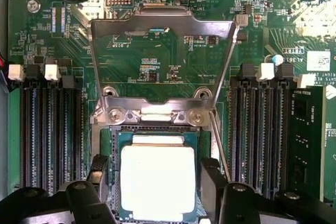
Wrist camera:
width of the cpu at pixel <158, 181> - 4.3 cm
